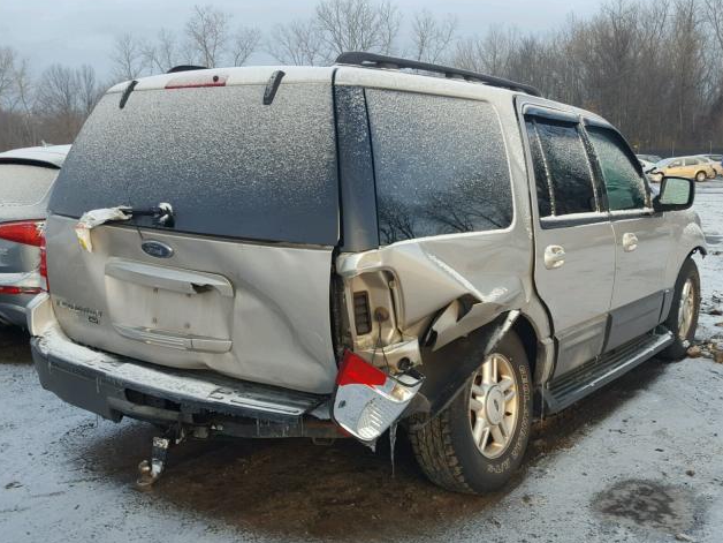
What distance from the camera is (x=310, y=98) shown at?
9.48ft

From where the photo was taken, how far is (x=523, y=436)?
3695 millimetres

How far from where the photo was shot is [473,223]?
3319 mm

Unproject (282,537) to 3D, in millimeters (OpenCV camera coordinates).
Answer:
(-339, 1144, 3066)

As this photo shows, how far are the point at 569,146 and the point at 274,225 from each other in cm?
221

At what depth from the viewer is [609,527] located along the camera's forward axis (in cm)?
319

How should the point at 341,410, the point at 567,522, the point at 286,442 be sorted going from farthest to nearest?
the point at 286,442, the point at 567,522, the point at 341,410

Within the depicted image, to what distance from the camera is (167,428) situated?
333 centimetres

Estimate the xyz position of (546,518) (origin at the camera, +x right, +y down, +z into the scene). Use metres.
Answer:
(0.85, 1.13, 3.28)

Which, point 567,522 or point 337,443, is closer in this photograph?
point 567,522

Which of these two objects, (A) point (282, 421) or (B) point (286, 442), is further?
(B) point (286, 442)

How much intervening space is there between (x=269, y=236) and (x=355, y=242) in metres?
0.36

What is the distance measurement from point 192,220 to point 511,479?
2.08 m

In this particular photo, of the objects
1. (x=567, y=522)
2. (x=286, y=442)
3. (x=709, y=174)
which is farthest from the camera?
(x=709, y=174)

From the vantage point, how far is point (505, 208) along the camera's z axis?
3542mm

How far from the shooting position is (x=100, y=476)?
12.0ft

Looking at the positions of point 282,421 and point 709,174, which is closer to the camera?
point 282,421

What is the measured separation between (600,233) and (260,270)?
2.32m

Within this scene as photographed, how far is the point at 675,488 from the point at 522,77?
65434 mm

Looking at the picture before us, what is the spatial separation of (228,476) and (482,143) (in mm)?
2110

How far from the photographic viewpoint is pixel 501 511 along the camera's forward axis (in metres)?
3.34

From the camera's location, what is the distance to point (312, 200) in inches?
109

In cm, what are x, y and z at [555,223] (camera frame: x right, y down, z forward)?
(105, -26, 384)
